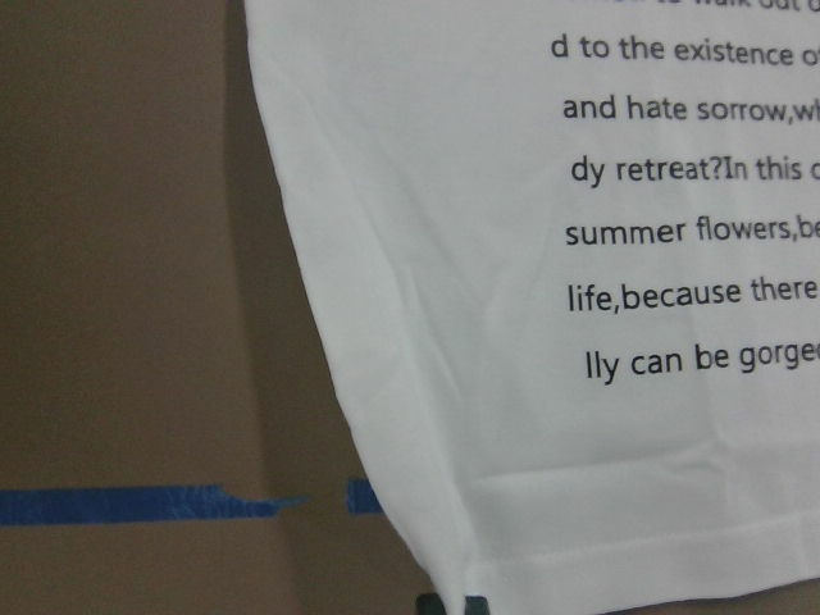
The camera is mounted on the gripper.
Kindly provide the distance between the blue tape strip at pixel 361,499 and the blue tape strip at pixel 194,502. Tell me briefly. About 49 millimetres, straight-line.
